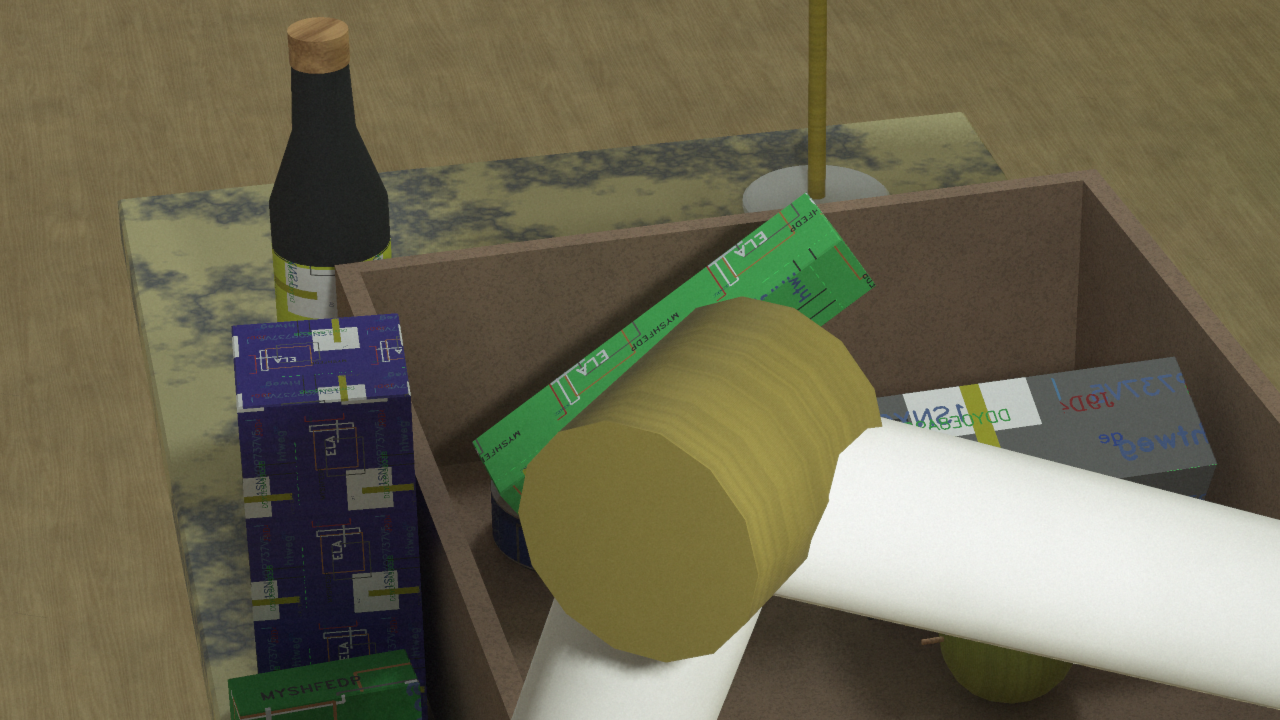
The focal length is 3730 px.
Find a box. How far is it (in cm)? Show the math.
Position in the image: (329, 491)
Endpoints: (317, 319), (342, 658)
Size in the image = sqrt((342 - 317)^2 + (658 - 319)^2) = 340 px
Physical size ≈ 15.0 cm
Depth = focal length * physical size / size in the image = 3730 * 15.0 / 340 = 164.6 cm
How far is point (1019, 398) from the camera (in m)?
1.75
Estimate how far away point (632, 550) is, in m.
1.07
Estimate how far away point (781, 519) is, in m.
1.06
